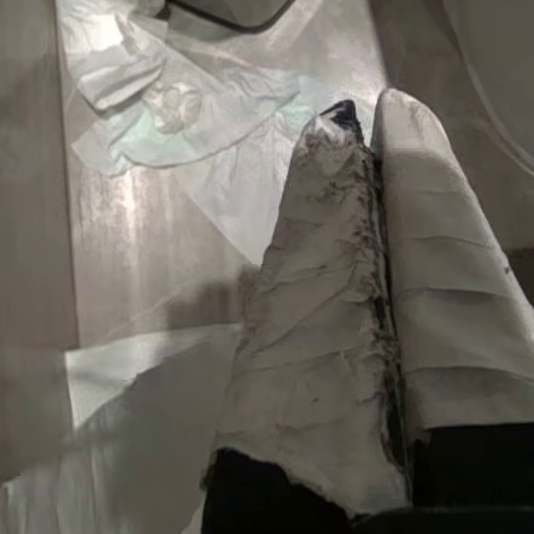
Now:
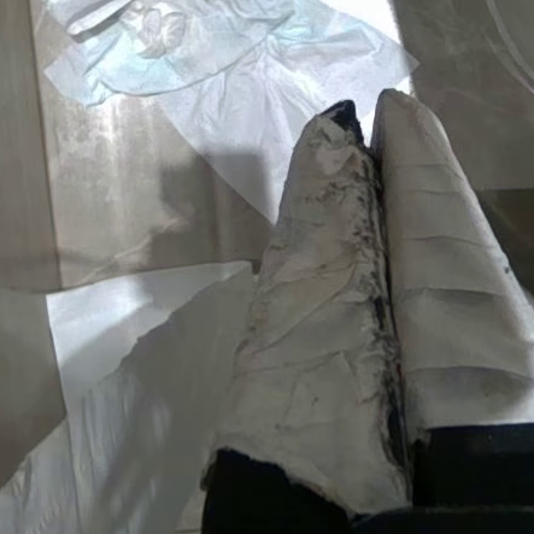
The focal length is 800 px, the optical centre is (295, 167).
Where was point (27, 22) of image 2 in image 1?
[57, 101]
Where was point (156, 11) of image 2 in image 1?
[175, 90]
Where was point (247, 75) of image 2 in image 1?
[257, 148]
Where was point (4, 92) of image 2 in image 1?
[36, 159]
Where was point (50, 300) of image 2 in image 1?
[68, 357]
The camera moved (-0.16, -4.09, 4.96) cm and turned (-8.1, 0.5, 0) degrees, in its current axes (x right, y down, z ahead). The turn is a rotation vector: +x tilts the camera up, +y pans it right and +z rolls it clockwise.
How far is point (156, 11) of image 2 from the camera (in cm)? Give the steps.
In image 1: (175, 90)
Lens distortion: small
Corrected for the turn = (175, 90) rotated by (8.1, -0.5, 0) degrees = (165, -27)
Parallax in y = -27 − 11 = -38 px
Pixels from centre = -27 − 167 = -194 px
Depth = (focal length × move down − pixels from centre × move ahead) / parallax = (800 × (-4.09) − (-194) × 4.96) / (-38) = (-3272 − (-962.24)) / (-38) = -2309.76 / (-38) = 60.8 cm
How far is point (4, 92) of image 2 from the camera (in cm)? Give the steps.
In image 1: (36, 159)
Lens distortion: small
Corrected for the turn = (36, 159) rotated by (8.1, -0.5, 0) degrees = (25, 45)
Parallax in y = 45 − 92 = -47 px
Pixels from centre = 45 − 167 = -122 px
Depth = (focal length × move down − pixels from centre × move ahead) / parallax = (800 × (-4.09) − (-122) × 4.96) / (-47) = (-3272 − (-605.12)) / (-47) = -2666.88 / (-47) = 56.7 cm
